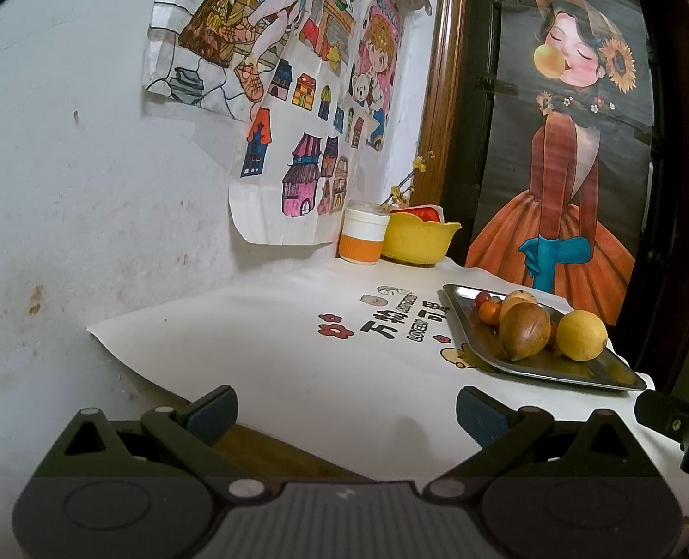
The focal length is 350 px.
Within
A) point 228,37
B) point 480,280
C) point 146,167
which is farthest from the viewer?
point 480,280

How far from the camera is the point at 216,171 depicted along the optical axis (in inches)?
11.92

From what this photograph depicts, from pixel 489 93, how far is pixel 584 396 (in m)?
1.003

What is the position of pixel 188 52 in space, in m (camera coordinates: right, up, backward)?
(-0.128, 0.192, -0.217)

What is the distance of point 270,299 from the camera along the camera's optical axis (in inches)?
13.40

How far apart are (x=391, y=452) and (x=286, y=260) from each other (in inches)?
13.62

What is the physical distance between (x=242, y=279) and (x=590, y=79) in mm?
1231

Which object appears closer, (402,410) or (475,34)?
(402,410)

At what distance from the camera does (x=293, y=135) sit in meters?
0.392

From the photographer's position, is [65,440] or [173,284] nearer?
[65,440]

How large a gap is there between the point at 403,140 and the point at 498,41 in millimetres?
573

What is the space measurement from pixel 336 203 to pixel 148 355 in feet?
1.420

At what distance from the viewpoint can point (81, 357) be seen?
0.194 meters

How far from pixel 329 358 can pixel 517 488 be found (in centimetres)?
19.5

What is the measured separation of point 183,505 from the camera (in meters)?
0.047

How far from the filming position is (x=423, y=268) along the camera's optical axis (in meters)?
0.694

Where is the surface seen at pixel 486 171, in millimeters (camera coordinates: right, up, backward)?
(435, 340, -962)

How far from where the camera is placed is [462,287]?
0.515m

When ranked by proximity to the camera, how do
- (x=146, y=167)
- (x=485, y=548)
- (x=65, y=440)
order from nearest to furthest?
1. (x=485, y=548)
2. (x=65, y=440)
3. (x=146, y=167)

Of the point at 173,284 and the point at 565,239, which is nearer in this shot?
the point at 173,284

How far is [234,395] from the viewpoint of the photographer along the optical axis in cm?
12.5

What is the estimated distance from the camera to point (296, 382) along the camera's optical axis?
201 millimetres

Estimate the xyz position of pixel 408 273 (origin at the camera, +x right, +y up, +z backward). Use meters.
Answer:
(0.115, 0.011, -0.608)
